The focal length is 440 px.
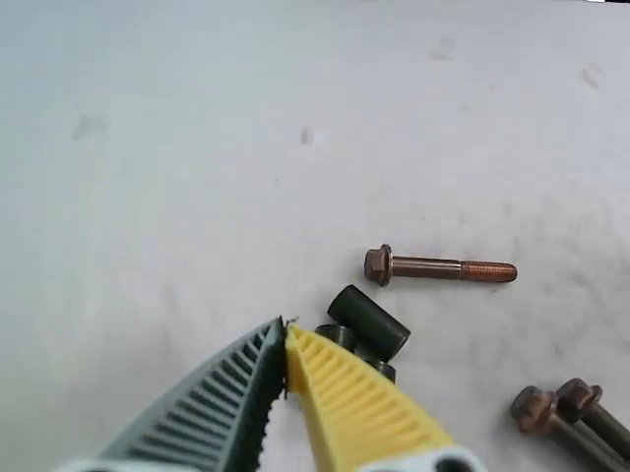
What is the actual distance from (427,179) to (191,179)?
0.141 meters

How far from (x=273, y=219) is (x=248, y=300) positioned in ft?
0.166

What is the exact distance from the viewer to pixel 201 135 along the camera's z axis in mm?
290

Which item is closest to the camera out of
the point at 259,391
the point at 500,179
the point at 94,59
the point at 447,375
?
the point at 259,391

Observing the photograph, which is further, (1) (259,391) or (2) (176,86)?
(2) (176,86)

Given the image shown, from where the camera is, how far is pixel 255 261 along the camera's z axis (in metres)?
0.235

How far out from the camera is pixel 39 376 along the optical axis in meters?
0.209

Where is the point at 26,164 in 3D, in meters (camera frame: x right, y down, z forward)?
(-0.190, -0.048, 0.291)

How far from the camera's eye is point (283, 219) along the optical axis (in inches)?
9.81

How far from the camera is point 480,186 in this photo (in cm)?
25.8

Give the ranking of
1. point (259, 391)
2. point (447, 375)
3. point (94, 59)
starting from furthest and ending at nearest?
point (94, 59) → point (447, 375) → point (259, 391)

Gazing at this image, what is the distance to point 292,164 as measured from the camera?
27.4cm

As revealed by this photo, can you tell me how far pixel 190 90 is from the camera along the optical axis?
0.317m

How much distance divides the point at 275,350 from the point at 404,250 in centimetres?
13.4

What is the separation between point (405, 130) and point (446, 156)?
0.033m

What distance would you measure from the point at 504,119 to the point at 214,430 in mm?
274

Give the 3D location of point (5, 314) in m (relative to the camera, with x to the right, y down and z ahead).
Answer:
(-0.160, 0.039, 0.228)

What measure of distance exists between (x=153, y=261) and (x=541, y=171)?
22.8 cm

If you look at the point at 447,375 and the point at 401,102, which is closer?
the point at 447,375

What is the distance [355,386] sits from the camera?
0.320ft

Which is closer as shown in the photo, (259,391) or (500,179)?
(259,391)

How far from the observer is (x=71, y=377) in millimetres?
208

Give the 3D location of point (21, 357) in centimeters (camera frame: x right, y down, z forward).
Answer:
(-14.3, 5.7, 21.5)
